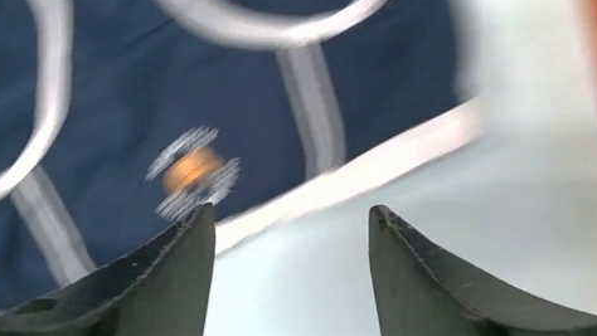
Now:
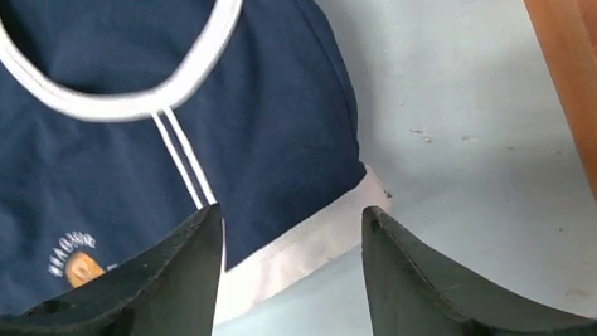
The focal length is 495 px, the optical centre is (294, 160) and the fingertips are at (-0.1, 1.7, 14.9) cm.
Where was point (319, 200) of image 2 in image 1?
[423, 115]
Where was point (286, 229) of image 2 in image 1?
[393, 135]
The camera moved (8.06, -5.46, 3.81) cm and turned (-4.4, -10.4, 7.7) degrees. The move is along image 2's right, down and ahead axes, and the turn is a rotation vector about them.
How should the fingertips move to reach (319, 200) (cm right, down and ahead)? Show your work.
Match in image 1: (423, 115)
Lens distortion: small
Corrected for the turn = (423, 115) rotated by (4.4, 10.4, -7.7) degrees = (516, 47)
Shift in x = 516 − 319 = 197 px
Pixels from centre = 516 − 294 = 222 px
Depth = (focal length × move right − pixels from centre × move ahead) / shift = (495 × 8.06 − 222 × 3.81) / 197 = (3989.7 − 845.82) / 197 = 3143.88 / 197 = 16.0 cm
Right of the camera = (x − centre x) × depth / focal length = (319 − 294) × 16.0 / 495 = 0.8 cm
Down from the camera = (y − centre y) × depth / focal length = (200 − 160) × 16.0 / 495 = 1.3 cm
Offset = (right, down, depth) − fingertips = (0.8, 1.3, 16.0) − (-0.1, 1.7, 14.9) = (0.9, -0.4, 1.1) cm
Is that point where the fingertips would close? maybe
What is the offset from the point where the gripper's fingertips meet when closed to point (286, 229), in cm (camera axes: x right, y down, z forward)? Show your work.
Match in image 1: (393, 135)
Lens distortion: small
Corrected for the turn = (393, 135) rotated by (4.4, 10.4, -7.7) degrees = (485, 74)
Shift in x = 485 − 286 = 199 px
Pixels from centre = 485 − 294 = 191 px
Depth = (focal length × move right − pixels from centre × move ahead) / shift = (495 × 8.06 − 191 × 3.81) / 199 = (3989.7 − 727.71) / 199 = 3261.99 / 199 = 16.4 cm
Right of the camera = (x − centre x) × depth / focal length = (286 − 294) × 16.4 / 495 = -0.3 cm
Down from the camera = (y − centre y) × depth / focal length = (229 − 160) × 16.4 / 495 = 2.3 cm
Offset = (right, down, depth) − fingertips = (-0.3, 2.3, 16.4) − (-0.1, 1.7, 14.9) = (-0.2, 0.6, 1.5) cm
Is that point where the fingertips would close? maybe
